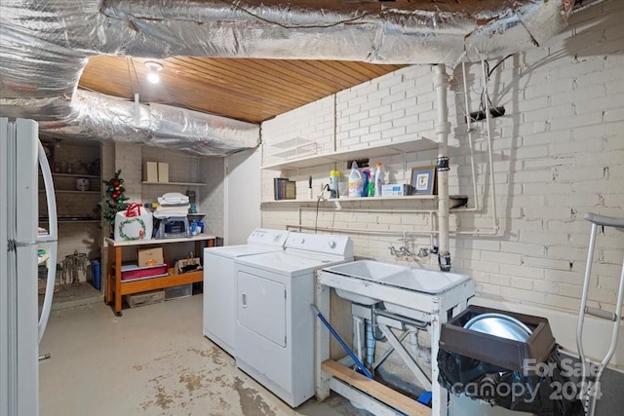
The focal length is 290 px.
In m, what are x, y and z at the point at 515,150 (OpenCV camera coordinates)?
(1.31, -0.37, 1.88)

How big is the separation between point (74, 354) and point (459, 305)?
3365 mm

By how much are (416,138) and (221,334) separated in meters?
2.48

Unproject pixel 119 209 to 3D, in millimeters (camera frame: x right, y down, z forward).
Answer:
(-2658, 27, 4043)

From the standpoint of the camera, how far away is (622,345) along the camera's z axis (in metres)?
1.51

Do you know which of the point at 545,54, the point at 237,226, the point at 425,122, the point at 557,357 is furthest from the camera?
the point at 237,226

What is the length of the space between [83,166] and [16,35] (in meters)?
4.12

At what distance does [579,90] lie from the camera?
166cm

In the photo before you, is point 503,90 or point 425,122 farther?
point 425,122

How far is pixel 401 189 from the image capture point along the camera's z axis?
90.4 inches

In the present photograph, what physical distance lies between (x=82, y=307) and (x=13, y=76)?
3.26 m

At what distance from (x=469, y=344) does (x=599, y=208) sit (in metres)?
1.10

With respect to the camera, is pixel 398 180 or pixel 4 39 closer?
pixel 4 39

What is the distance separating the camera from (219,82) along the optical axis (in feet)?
8.89

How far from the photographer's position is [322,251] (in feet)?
8.74

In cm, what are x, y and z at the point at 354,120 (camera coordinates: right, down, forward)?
(41, -84, 282)

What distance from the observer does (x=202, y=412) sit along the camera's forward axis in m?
1.99

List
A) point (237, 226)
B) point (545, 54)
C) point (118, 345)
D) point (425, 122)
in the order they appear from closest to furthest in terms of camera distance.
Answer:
point (545, 54) → point (425, 122) → point (118, 345) → point (237, 226)

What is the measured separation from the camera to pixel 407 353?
1.99m

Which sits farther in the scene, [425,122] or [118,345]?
[118,345]

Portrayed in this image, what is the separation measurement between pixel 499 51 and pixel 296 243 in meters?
2.14

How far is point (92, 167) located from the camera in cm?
486

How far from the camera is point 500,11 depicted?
4.60 feet
